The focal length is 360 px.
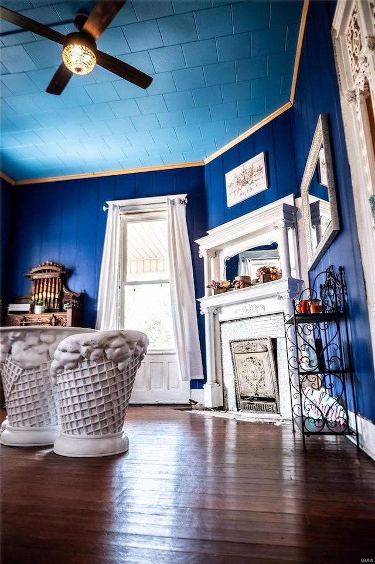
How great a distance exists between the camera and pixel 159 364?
4895 mm

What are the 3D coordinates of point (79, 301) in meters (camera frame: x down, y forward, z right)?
(0.27, 5.06, -1.52)

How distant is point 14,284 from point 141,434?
3797mm

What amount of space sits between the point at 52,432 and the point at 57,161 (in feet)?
13.8

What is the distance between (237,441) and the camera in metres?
2.29

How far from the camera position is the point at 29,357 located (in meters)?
2.18

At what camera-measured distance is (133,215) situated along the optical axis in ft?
17.8

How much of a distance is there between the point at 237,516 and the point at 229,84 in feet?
13.3

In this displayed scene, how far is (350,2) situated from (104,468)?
264cm

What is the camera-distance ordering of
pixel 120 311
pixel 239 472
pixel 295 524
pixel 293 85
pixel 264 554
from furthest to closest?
1. pixel 120 311
2. pixel 293 85
3. pixel 239 472
4. pixel 295 524
5. pixel 264 554

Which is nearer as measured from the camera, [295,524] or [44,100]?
[295,524]

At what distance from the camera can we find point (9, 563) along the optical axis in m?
0.84

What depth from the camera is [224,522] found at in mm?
1073

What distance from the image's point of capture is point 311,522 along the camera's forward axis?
3.47 feet

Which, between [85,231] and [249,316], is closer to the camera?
[249,316]

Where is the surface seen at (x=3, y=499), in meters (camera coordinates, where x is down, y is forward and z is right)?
(0.77, 1.27, -0.65)

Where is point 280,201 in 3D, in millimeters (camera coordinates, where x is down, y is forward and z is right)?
(-886, 3967, 1036)

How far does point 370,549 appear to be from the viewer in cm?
90

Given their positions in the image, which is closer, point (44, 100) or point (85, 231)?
point (44, 100)

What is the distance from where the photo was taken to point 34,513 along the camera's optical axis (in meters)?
1.15

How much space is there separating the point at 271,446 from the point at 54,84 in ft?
11.4

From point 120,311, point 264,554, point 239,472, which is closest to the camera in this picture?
point 264,554

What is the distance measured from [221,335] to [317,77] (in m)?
2.83
